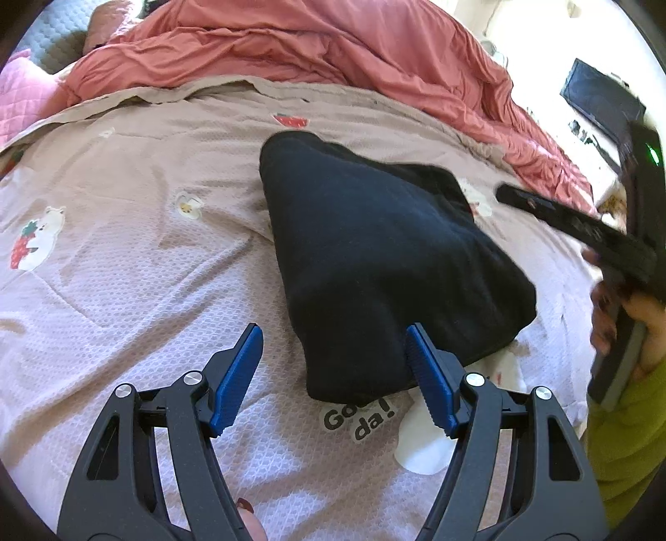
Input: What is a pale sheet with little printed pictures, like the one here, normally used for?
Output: It is normally used to cover a mattress for sleeping on.
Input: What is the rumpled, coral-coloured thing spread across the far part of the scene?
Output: It looks like a bed cover or duvet.
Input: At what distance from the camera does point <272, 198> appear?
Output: around 176 millimetres
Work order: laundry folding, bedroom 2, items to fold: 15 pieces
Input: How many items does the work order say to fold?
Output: 15 pieces
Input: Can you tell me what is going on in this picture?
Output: A dark folded cloth item lies on a bed with a pale patterned sheet and a rumpled reddish cover, while a person holds black gripper devices over it.
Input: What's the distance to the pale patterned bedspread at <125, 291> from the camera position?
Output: around 138 millimetres
